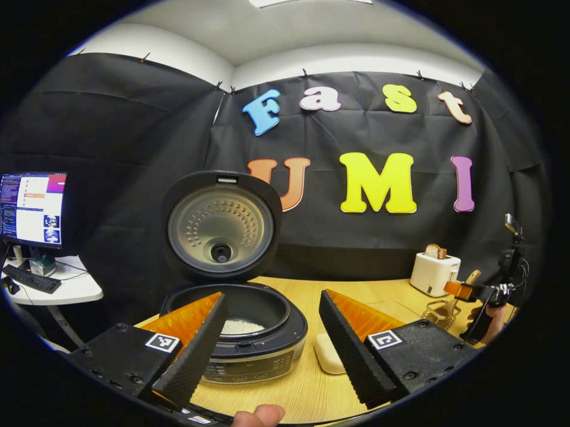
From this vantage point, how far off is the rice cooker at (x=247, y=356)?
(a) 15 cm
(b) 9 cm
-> (a)
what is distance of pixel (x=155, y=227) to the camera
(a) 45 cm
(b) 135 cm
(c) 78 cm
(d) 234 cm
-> (c)
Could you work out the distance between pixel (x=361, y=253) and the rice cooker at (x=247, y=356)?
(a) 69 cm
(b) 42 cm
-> (a)
